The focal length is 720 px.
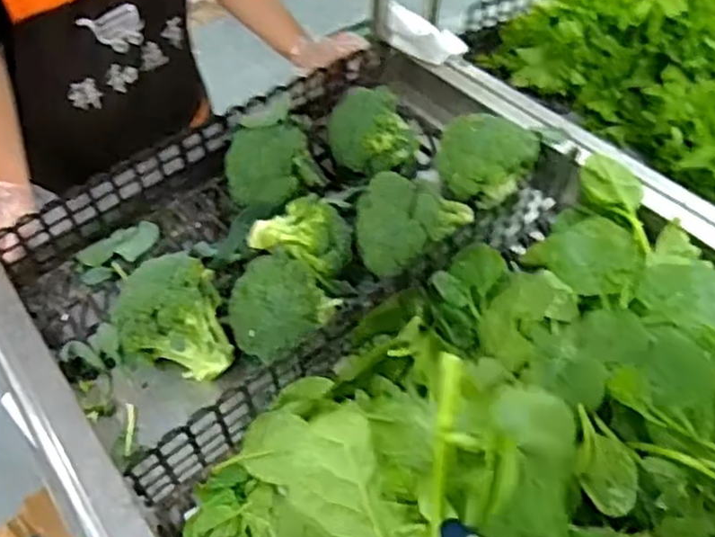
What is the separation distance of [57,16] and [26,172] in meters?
0.224

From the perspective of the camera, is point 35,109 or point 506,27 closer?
point 35,109

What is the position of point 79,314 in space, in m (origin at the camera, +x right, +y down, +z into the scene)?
(-0.379, 0.063, 0.951)

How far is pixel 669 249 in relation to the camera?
0.894 metres

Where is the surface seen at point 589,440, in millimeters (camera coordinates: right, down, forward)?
(223, 167, 734)

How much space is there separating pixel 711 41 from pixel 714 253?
388mm

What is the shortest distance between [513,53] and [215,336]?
2.489 feet

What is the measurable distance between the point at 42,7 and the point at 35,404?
548 millimetres

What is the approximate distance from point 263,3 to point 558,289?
660 mm

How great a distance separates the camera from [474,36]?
1276 millimetres

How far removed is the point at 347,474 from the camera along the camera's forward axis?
41.0 cm

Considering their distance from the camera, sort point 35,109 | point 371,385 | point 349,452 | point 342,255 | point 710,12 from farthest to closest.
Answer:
point 710,12 → point 35,109 → point 342,255 → point 371,385 → point 349,452

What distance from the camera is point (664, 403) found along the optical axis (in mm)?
758

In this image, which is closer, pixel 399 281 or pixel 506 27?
pixel 399 281

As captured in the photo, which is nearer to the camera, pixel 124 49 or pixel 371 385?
pixel 371 385

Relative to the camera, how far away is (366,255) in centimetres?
94.2

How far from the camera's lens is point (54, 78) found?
39.36 inches

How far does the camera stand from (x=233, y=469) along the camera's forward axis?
77.2 cm

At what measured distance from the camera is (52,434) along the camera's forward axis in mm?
776

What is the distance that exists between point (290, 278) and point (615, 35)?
704 millimetres

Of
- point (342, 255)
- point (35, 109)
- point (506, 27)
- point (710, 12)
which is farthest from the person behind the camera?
point (506, 27)

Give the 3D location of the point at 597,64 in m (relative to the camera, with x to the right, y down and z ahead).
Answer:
(0.382, -0.328, 1.207)

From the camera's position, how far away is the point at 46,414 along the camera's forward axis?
78.9 centimetres
